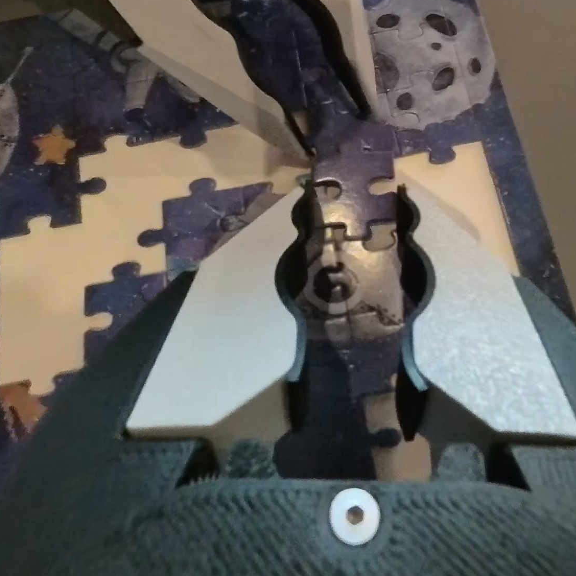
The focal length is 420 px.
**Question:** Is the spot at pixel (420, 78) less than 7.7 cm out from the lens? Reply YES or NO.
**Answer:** NO

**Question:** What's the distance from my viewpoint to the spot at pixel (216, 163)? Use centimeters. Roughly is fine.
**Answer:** That's 16 cm.

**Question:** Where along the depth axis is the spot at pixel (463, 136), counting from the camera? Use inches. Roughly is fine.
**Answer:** The camera is 6 in from the spot at pixel (463, 136).

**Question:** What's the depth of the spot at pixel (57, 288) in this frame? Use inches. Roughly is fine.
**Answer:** Maybe 7 in.

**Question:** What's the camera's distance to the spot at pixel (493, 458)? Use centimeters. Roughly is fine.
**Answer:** Close to 6 cm.

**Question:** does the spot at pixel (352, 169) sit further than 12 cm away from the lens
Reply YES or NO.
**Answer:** YES

